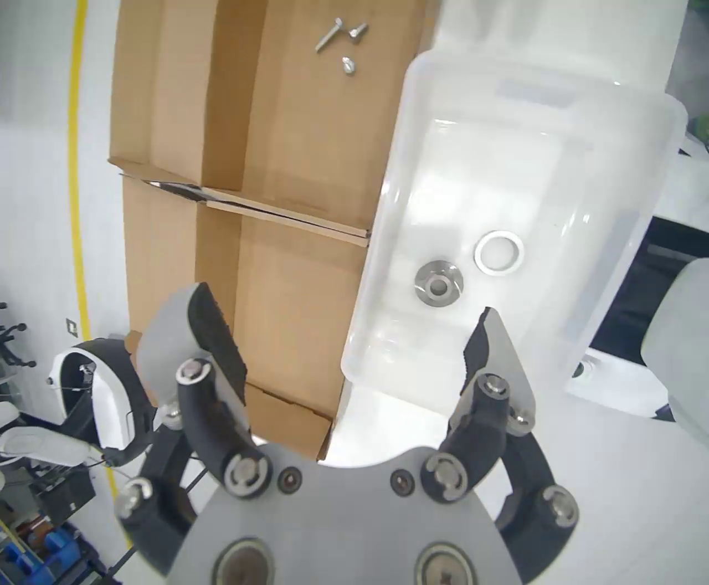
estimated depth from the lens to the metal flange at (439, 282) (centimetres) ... 30.1
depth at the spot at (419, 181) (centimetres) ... 29.6
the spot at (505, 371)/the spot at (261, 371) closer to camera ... spot at (505, 371)
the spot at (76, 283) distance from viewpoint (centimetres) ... 159.7
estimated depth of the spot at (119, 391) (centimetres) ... 130.2
